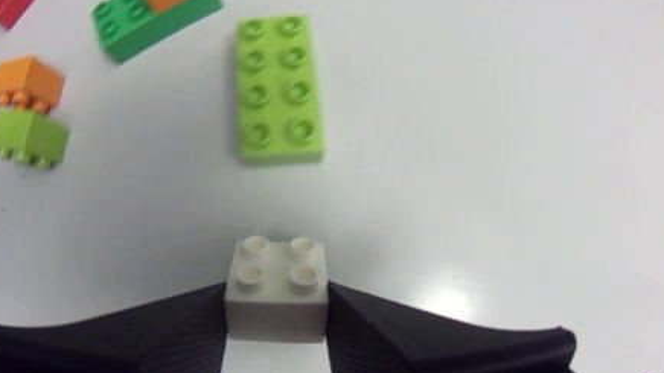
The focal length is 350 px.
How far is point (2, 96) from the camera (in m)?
0.131
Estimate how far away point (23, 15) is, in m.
0.171
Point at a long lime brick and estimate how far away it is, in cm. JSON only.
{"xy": [282, 134], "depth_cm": 12.6}
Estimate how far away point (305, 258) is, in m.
0.114
